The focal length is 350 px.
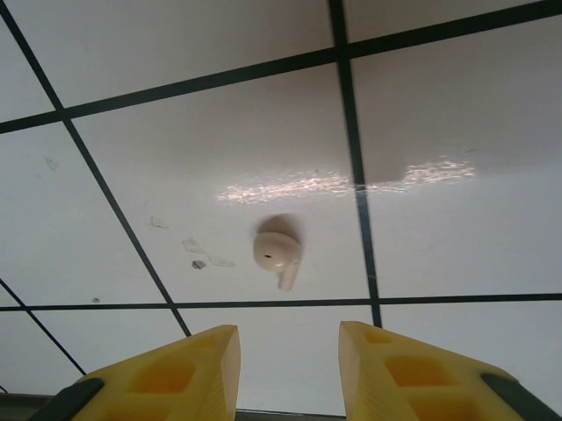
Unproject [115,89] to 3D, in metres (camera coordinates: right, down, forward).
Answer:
(-0.055, -0.042, 0.115)

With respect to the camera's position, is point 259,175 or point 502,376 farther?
point 259,175

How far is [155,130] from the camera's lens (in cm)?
12.1

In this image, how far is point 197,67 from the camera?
10.6cm

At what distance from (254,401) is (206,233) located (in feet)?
0.43

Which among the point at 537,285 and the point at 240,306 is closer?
the point at 537,285

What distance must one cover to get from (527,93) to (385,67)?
3.9 cm

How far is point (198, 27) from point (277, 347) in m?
0.15

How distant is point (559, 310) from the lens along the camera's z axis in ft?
0.44

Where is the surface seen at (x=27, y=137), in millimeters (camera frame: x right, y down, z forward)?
(-98, -30, 132)

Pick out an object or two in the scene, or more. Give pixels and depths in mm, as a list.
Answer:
- pale beige earbud (278,253): 132 mm

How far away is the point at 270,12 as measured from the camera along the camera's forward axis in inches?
3.70

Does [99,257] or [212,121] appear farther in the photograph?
[99,257]

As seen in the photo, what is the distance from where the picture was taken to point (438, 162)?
10.9 centimetres

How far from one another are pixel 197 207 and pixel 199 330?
0.08 m

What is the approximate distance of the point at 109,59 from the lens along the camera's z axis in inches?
4.30

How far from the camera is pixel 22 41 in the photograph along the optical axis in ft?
0.36

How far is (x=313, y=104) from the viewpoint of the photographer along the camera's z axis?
0.11 m
